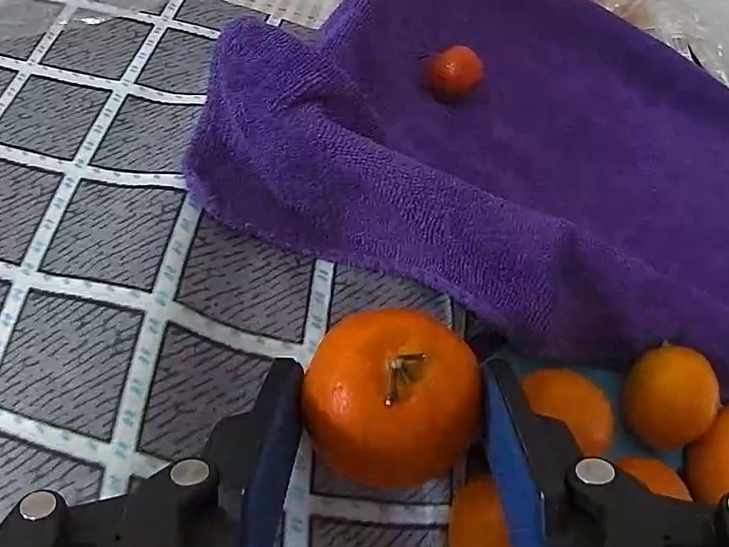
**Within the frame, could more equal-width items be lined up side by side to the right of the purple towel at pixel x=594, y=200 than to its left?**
no

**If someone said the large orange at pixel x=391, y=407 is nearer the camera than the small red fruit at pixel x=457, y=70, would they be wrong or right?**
right

